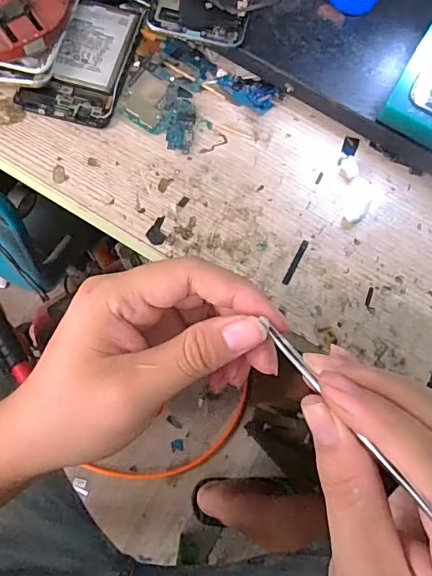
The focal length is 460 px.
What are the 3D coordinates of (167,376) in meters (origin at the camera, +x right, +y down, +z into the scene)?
(-0.022, 0.040, 0.211)

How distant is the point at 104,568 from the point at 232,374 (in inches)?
13.95

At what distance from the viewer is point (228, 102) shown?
35.3 cm

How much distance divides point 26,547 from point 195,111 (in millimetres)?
428

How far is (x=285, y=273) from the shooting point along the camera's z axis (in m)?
0.320

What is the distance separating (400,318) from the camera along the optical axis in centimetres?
32.1

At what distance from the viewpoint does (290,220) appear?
1.090 feet

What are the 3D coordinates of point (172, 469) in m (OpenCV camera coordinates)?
(-0.091, 0.373, 0.972)

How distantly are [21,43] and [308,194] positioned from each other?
229 mm

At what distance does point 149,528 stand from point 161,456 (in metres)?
0.135

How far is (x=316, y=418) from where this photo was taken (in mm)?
189

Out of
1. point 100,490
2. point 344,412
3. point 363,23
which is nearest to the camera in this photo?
point 344,412

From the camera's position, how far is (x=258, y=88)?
1.172ft

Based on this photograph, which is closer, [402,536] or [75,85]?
[402,536]

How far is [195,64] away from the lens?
35.9 cm

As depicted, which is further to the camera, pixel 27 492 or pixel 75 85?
pixel 27 492

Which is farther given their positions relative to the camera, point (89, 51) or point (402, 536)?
point (89, 51)

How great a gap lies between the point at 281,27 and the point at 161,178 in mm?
152

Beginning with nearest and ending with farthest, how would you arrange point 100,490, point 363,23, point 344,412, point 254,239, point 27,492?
point 344,412
point 254,239
point 363,23
point 27,492
point 100,490

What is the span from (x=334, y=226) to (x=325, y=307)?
0.202ft

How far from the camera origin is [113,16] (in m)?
0.353

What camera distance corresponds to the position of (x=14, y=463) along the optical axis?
226 millimetres

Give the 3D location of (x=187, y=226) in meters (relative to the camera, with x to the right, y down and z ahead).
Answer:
(-0.021, -0.043, 0.321)
